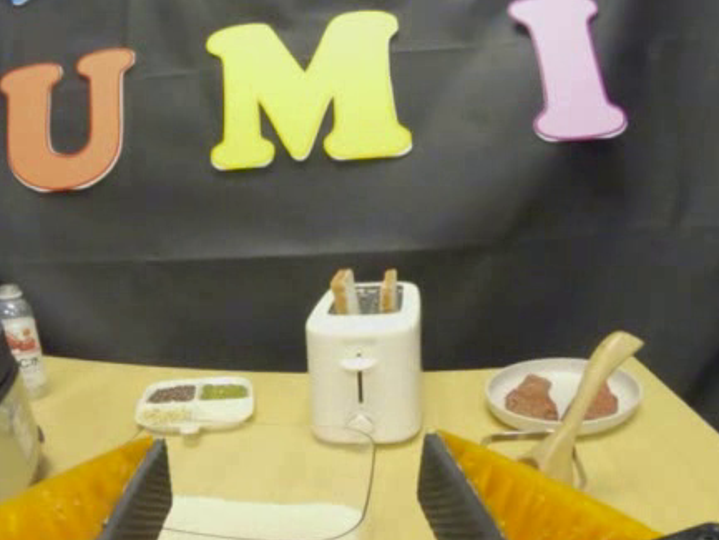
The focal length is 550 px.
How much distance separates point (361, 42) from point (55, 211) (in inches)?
25.75

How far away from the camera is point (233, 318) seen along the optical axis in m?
0.906

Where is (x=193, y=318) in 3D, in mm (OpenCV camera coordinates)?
(-291, 100, 907)

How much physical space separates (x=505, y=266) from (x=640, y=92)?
429 mm

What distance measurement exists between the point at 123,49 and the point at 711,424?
56.21 inches

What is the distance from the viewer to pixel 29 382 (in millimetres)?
659

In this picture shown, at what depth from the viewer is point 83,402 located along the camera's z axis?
684 millimetres

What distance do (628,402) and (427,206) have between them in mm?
471

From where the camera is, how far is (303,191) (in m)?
0.882

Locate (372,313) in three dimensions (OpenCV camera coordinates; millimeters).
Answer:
(17, 60, 647)

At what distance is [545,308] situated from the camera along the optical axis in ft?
2.860

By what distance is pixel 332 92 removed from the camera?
86.6cm

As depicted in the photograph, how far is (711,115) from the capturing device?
0.783m

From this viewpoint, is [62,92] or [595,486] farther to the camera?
[62,92]

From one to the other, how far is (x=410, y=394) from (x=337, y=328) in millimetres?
120

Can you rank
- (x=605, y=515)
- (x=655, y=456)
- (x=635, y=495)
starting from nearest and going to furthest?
1. (x=605, y=515)
2. (x=635, y=495)
3. (x=655, y=456)

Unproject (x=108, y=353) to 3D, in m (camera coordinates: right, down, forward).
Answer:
(-0.460, 0.183, 0.903)

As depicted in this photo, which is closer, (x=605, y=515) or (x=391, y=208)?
(x=605, y=515)

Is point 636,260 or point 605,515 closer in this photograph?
point 605,515

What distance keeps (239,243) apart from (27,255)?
40.9 centimetres

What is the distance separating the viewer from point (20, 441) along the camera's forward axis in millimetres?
391

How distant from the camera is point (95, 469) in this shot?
0.119 meters

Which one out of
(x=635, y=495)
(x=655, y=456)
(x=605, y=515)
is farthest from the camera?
(x=655, y=456)
